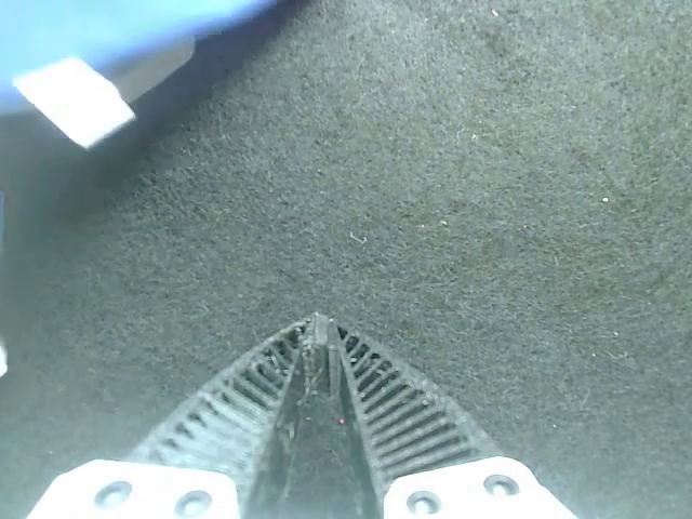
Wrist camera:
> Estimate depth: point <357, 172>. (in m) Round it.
0.15 m from the camera.
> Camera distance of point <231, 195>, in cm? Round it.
Looks like 16 cm.
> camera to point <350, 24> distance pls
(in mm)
About 157 mm.
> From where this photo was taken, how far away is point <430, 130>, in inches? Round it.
That's 6 in.
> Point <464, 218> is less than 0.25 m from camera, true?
yep
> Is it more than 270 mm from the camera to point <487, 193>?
nope
